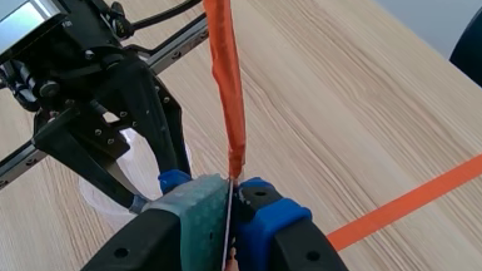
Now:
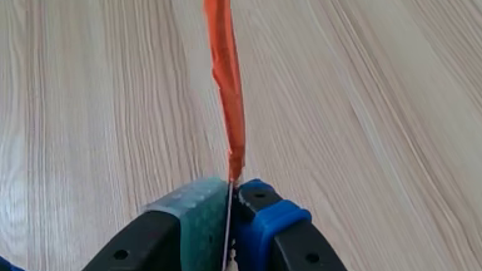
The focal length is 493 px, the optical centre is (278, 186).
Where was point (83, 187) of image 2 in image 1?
out of view
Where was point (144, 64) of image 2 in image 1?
hidden
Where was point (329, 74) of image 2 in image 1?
[170, 23]
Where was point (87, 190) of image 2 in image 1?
out of view
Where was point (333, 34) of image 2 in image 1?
out of view
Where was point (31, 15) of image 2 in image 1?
out of view
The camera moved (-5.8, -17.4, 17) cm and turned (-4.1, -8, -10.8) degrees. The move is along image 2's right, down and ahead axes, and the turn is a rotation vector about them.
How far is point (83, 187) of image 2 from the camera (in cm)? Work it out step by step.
In image 1: out of view, so can't triangulate
Estimated depth ≈ 43.6 cm
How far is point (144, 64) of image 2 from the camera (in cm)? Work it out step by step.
In image 1: hidden, so can't triangulate
Estimated depth ≈ 51.4 cm
